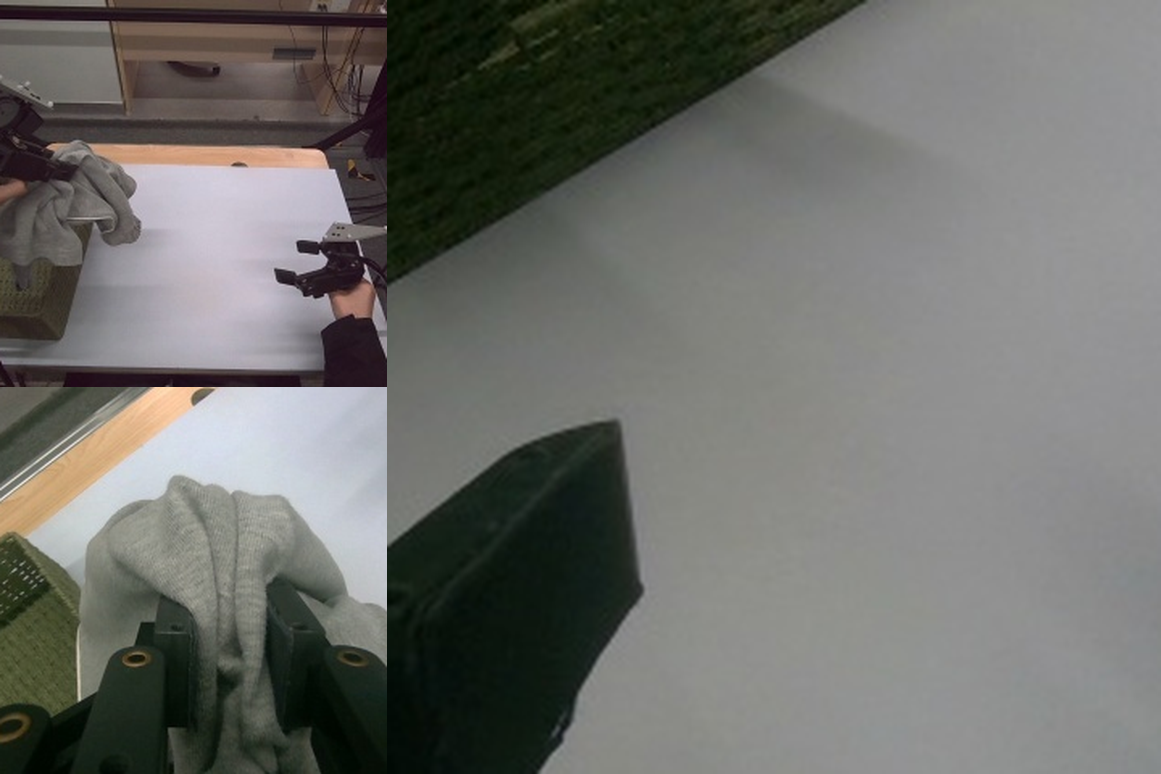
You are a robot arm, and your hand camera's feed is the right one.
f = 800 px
Input: Which lies at a shorter distance from the camera: the point at column 906, row 666 or the basket at column 476, row 89?
Output: The point at column 906, row 666
Input: The point at column 488, row 38 and the point at column 1148, row 97: which is further from the camera?
Output: The point at column 488, row 38
Input: What's the depth to the point at column 891, row 107 in cm?
Output: 38.9 cm
Input: Tell me if the point at column 1015, row 644 is nearer to the camera than 9.9 cm.
Output: No
